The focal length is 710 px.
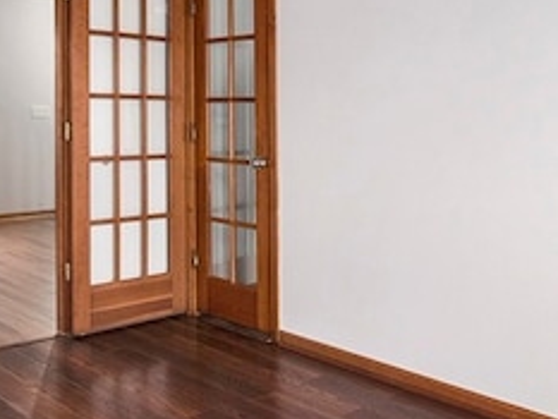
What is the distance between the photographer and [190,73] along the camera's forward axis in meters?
4.38

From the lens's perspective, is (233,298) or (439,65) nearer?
(439,65)

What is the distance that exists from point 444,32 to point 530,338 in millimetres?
1341

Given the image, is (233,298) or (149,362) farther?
(233,298)

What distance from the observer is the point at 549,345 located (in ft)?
10.0

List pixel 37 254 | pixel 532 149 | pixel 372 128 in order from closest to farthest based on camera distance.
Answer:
pixel 532 149 → pixel 372 128 → pixel 37 254

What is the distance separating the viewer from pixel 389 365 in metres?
3.60

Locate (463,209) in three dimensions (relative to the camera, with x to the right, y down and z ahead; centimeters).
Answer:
(79, -2, 325)

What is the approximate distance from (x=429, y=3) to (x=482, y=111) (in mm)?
559

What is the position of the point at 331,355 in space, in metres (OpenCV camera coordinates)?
(0.25, 0.73, 3.83)

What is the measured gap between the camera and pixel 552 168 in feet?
9.73

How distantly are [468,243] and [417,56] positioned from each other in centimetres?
87

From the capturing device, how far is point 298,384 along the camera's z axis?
350cm

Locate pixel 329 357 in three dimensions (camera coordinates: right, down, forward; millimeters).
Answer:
(238, 742, 3836)

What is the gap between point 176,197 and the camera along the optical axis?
174 inches

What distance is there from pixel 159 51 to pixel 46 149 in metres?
4.25

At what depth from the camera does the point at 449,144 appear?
3.26 meters

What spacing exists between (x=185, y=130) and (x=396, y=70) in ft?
5.01

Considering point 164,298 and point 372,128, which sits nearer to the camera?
point 372,128

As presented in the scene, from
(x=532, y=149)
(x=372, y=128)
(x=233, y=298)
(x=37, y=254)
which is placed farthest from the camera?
(x=37, y=254)

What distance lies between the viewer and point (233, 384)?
3.46 m

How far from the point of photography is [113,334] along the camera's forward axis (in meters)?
4.14

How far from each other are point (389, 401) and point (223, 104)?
1.93 m
